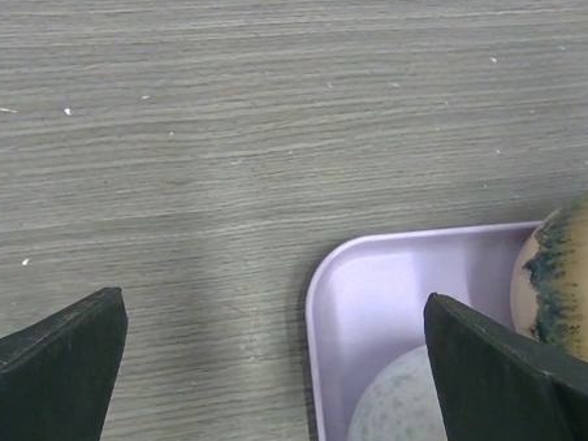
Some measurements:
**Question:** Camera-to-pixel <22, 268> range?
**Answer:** 8.7in

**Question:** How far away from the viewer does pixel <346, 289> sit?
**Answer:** 9.5in

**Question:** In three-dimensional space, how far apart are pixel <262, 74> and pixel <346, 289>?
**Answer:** 4.5in

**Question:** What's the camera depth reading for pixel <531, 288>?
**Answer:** 8.5in

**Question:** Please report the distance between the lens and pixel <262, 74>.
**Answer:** 10.2in

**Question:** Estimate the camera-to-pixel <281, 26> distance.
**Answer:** 10.5in

